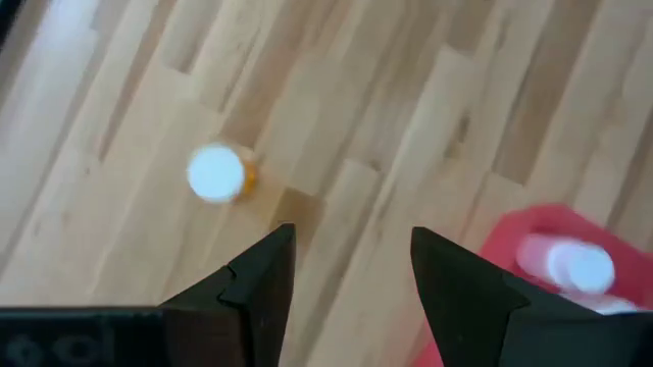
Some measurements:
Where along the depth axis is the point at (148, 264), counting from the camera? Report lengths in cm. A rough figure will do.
Approximately 32 centimeters.
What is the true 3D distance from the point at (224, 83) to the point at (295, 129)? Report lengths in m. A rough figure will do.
Estimated: 0.09 meters.
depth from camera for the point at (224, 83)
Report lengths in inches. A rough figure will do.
The point at (224, 83) sits about 13 inches away.
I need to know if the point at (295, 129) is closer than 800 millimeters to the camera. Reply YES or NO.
YES
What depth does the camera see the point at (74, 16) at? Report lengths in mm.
The camera is 332 millimeters from the point at (74, 16).
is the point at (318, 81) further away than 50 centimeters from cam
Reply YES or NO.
NO
